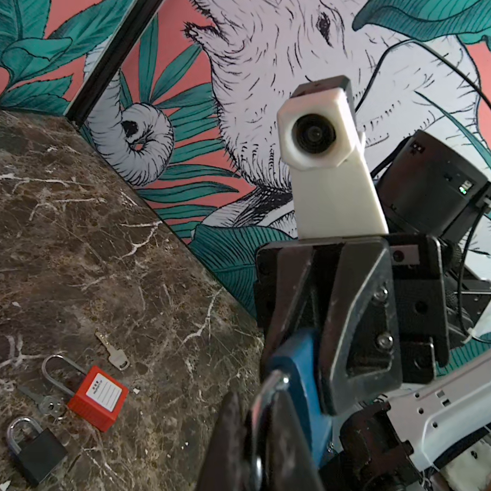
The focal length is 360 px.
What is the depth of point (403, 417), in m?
0.424
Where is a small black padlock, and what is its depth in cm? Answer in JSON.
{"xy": [35, 449], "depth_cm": 29.7}
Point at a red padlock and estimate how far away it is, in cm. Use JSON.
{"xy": [99, 399], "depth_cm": 35.5}
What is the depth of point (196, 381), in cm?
49.1
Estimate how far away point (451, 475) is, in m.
0.721
